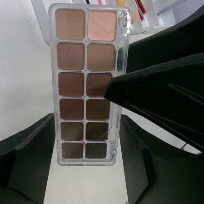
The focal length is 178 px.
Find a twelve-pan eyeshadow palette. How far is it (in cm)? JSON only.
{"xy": [84, 72], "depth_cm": 12.2}
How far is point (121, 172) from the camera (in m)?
0.43
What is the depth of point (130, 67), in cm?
15.9
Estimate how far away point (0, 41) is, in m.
0.30
